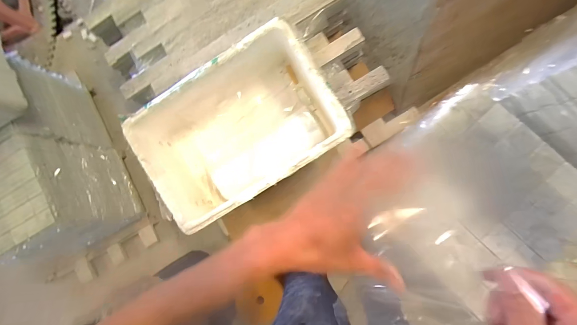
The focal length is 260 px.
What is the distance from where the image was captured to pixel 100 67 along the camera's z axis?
3.569 ft

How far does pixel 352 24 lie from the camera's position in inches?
41.31

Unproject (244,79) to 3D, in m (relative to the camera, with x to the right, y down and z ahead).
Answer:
(-0.124, -0.231, 0.737)

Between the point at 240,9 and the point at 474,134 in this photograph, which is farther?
the point at 240,9

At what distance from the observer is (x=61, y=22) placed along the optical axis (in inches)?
42.43

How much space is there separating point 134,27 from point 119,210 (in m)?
0.590

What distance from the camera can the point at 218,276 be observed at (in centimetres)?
27.1

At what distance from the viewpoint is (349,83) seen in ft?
2.630

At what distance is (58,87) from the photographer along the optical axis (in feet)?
2.881

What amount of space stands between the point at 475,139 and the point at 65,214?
97.5 centimetres

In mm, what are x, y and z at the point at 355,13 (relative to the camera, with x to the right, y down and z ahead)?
(266, -587, 1040)

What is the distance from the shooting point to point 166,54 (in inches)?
31.47

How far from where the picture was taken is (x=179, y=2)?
81.1 cm

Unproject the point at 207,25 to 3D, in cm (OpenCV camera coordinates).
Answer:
(-24.3, -41.4, 79.4)

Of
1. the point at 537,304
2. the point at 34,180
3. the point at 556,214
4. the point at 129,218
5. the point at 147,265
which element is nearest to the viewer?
the point at 537,304

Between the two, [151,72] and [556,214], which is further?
[151,72]

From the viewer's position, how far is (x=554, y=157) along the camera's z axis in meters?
0.449

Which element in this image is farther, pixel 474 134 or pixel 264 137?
pixel 264 137

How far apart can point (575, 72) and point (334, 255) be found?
0.416 meters

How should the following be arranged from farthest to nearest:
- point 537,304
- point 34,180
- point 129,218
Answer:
point 129,218
point 34,180
point 537,304

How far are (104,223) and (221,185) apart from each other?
439 mm

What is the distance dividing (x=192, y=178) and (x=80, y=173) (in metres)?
0.362

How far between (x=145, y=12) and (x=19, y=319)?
3.370 ft
